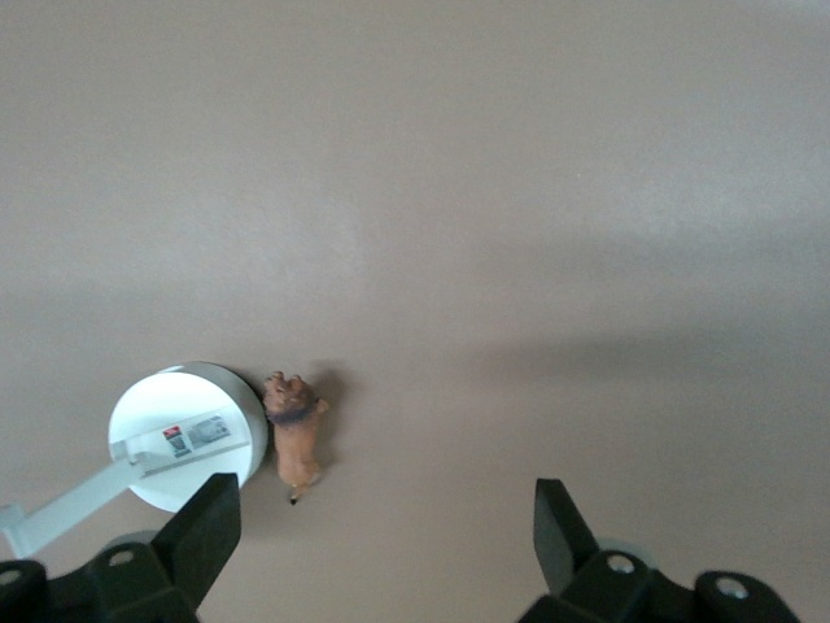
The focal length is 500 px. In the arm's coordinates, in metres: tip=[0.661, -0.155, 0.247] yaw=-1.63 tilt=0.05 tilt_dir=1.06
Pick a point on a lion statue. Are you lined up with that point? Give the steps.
Lion statue: pixel (297, 438)
Spot straight below the gripper: (421, 372)
Offset right in the image ≈ -0.090 m
Offset up in the image ≈ -0.038 m
Image right, in the arm's axes = (cos(yaw), sin(yaw)) = (cos(-1.63), sin(-1.63)) = (-0.059, -0.998)
Image up, in the arm's axes = (-sin(yaw), cos(yaw)) = (0.998, -0.059)
Move = offset right * image right + offset up * image up = -0.090 * (-0.059, -0.998) + (-0.038) * (0.998, -0.059) = (-0.033, 0.092) m
Target = tip + move = (0.661, -0.155) + (-0.033, 0.092) = (0.628, -0.063) m
Length of the move = sqrt((-0.033)^2 + 0.092^2) = 0.098 m
Lined up (within 0.02 m)? 0.098 >= 0.02, so no
